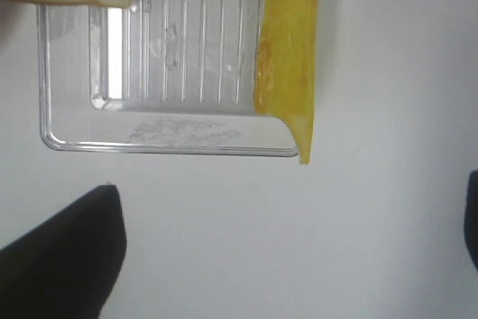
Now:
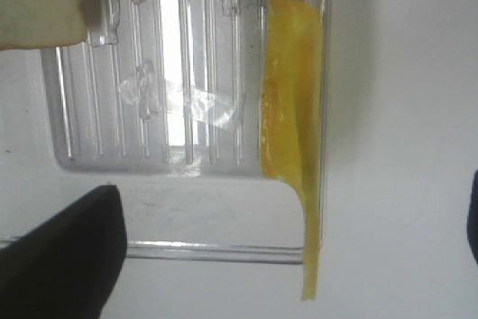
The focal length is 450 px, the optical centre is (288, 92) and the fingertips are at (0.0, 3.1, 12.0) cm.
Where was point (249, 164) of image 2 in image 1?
[244, 105]
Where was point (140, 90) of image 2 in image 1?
[166, 47]
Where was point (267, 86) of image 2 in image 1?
[262, 47]
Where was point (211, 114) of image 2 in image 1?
[218, 66]
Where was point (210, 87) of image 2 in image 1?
[219, 47]
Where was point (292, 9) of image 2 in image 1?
out of view
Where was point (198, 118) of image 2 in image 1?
[208, 69]
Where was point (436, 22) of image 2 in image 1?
[384, 7]
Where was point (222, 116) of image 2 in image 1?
[226, 68]
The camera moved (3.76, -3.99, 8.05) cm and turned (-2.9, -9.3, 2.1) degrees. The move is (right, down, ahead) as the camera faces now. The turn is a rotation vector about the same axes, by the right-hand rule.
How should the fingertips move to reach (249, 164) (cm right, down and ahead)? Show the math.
Same point in image 1: (244, 105)
Lens distortion: small
Corrected for the turn = (244, 105) rotated by (2.9, 9.3, -2.1) degrees = (317, 82)
Shift in y = 82 - 164 = -82 px
Pixels from centre = 82 - 92 = -10 px
Depth = (focal length * move down - pixels from centre * move ahead) / shift = (450 * (-3.99) - (-10) * 8.05) / (-82) = (-1795.5 - (-80.5)) / (-82) = -1715 / (-82) = 20.9 cm
Right of the camera = (x - centre x) * depth / focal length = (249 - 288) * 20.9 / 450 = -1.8 cm
Down from the camera = (y - centre y) * depth / focal length = (164 - 92) * 20.9 / 450 = 3.3 cm
Offset = (right, down, depth) - fingertips = (-1.8, 3.3, 20.9) - (0.0, 3.1, 12.0) = (-1.8, 0.2, 8.9) cm
Is that point where the fingertips would close? no
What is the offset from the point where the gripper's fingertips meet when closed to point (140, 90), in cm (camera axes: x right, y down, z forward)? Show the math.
Same point in image 1: (166, 47)
Lens distortion: small
Corrected for the turn = (166, 47) rotated by (2.9, 9.3, -2.1) degrees = (239, 29)
Shift in x = 239 - 140 = 99 px
Pixels from centre = 239 - 288 = -49 px
Depth = (focal length * move right - pixels from centre * move ahead) / shift = (450 * 3.76 - (-49) * 8.05) / 99 = (1692 - (-394.45)) / 99 = 2086.45 / 99 = 21.1 cm
Right of the camera = (x - centre x) * depth / focal length = (140 - 288) * 21.1 / 450 = -6.9 cm
Down from the camera = (y - centre y) * depth / focal length = (90 - 92) * 21.1 / 450 = -0.1 cm
Offset = (right, down, depth) - fingertips = (-6.9, -0.1, 21.1) - (0.0, 3.1, 12.0) = (-6.9, -3.2, 9.1) cm
Is that point where the fingertips would close? no
